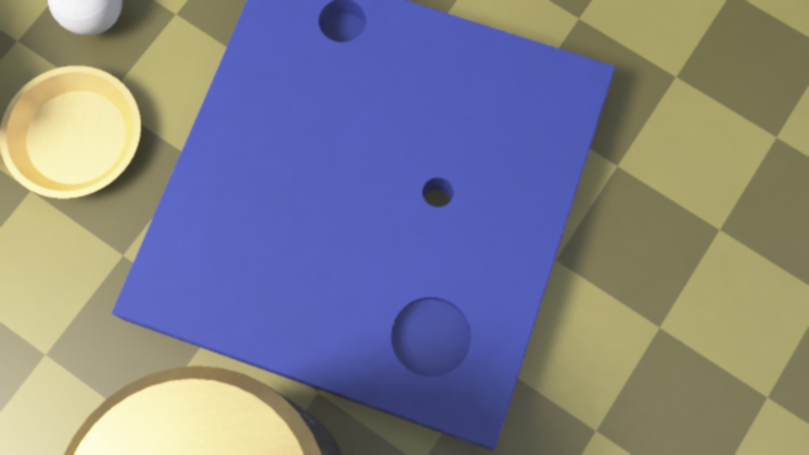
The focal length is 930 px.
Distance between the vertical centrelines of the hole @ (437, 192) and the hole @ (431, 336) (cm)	5.6 cm
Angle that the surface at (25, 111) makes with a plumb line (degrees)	38 degrees
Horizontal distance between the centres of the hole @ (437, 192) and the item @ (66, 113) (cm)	15.0 cm
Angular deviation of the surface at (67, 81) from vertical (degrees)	37 degrees
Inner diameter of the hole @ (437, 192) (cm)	1.2 cm
